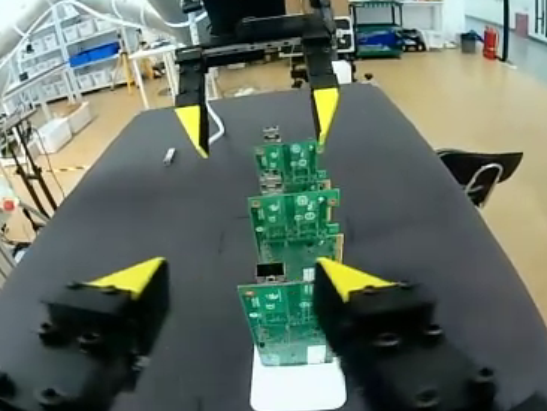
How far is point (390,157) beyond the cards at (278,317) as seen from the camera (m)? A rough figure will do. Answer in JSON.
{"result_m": 0.32}
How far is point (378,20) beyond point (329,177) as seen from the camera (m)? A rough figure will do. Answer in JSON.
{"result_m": 3.08}
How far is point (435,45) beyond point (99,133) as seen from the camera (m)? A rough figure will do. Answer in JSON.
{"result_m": 0.87}
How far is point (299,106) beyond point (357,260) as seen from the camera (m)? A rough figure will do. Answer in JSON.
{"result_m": 0.36}
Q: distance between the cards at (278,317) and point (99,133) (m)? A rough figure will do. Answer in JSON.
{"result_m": 3.25}
